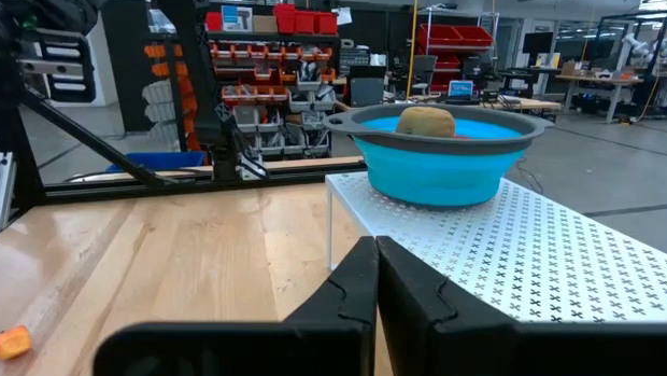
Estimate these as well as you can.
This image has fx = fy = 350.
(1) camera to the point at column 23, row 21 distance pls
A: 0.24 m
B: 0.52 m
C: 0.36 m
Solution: C: 0.36 m
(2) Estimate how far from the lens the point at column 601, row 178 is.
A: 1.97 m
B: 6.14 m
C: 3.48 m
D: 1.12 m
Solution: C: 3.48 m
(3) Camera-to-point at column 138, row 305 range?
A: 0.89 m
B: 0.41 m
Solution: B: 0.41 m
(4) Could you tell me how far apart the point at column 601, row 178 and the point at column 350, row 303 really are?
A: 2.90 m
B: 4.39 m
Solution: B: 4.39 m
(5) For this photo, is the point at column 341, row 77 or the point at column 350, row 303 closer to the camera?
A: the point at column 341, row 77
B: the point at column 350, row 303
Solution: B: the point at column 350, row 303
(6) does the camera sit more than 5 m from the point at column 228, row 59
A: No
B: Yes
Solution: A: No
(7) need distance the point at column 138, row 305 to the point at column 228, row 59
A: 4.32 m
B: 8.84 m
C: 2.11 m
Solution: C: 2.11 m
